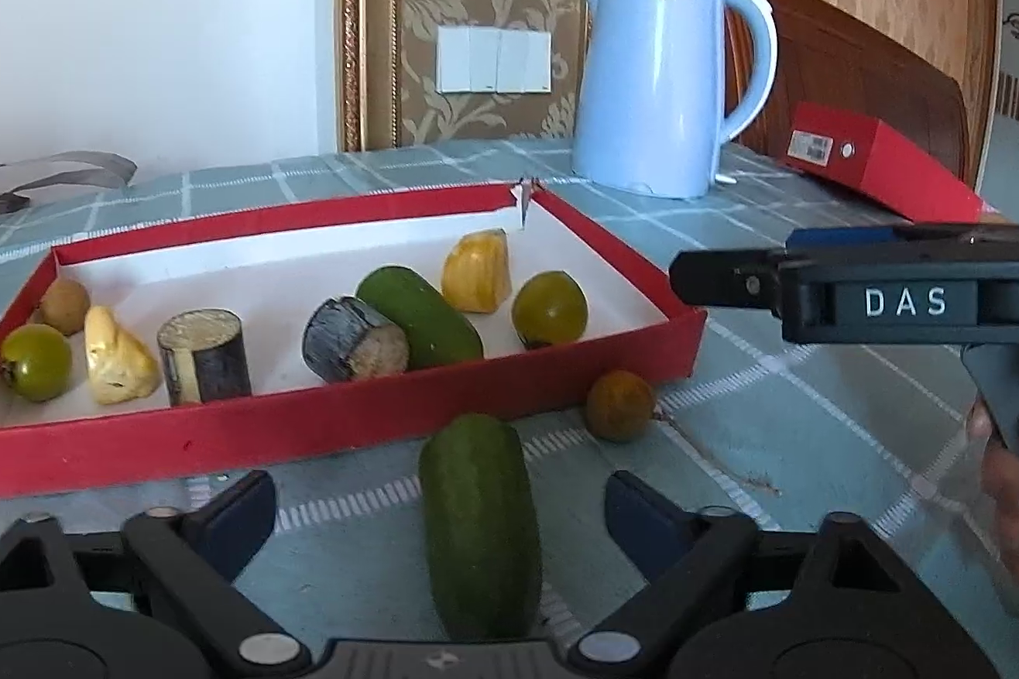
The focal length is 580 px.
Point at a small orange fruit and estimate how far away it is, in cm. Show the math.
Position in the image: (619, 406)
Edge pixels: (612, 441), (628, 371)
Size in the image = √((628 − 612)² + (441 − 371)²) = 72 px
Real size ≈ 2.7 cm
Depth = focal length × real size / size in the image = 580 × 2.7 / 72 = 21.8 cm
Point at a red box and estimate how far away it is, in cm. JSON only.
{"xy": [885, 173], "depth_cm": 53.6}
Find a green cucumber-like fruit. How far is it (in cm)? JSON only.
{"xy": [420, 317], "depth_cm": 23.8}
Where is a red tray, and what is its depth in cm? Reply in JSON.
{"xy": [324, 437], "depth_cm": 19.6}
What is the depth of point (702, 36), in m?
0.463
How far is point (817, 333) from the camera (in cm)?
12.7
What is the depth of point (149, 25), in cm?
58.4
